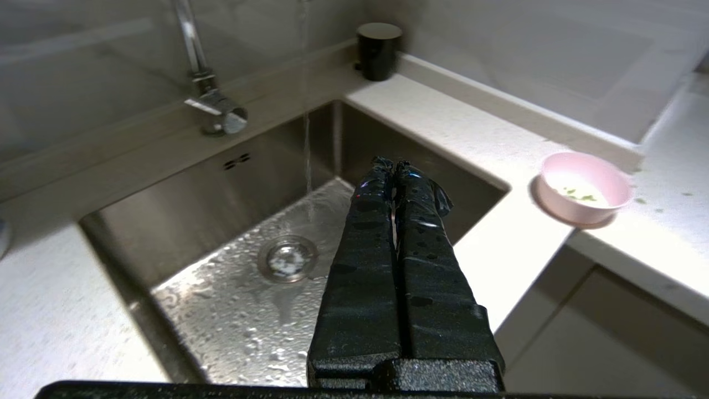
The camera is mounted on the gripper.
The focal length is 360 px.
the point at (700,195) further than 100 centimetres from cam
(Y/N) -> N
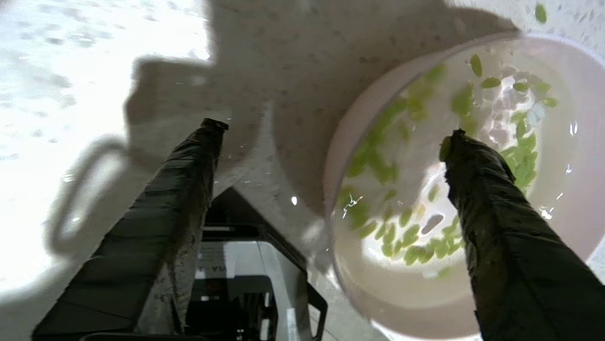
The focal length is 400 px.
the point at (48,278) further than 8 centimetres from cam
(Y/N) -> Y
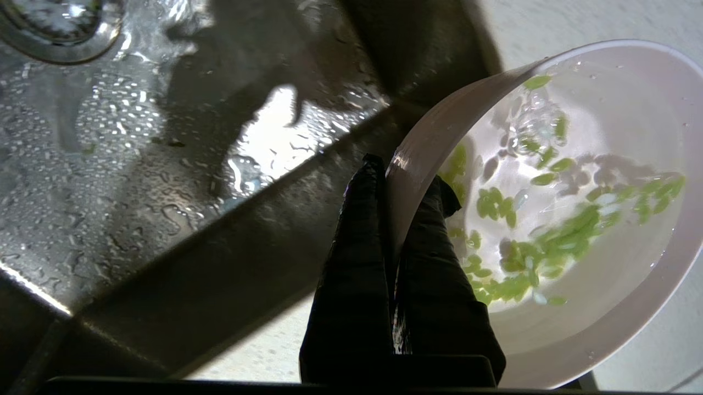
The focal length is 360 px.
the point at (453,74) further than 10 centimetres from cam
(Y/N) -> Y
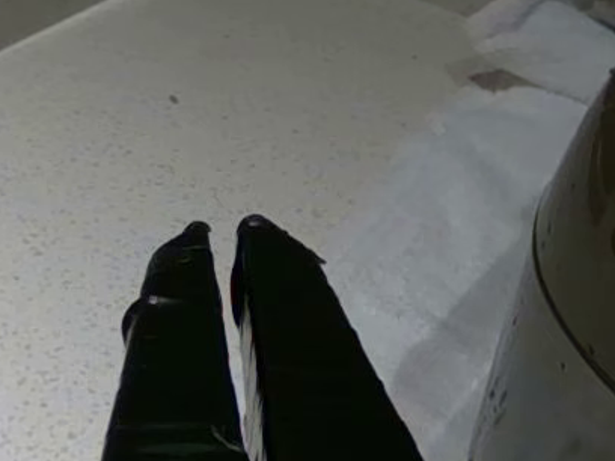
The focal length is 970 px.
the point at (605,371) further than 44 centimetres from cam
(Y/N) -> N
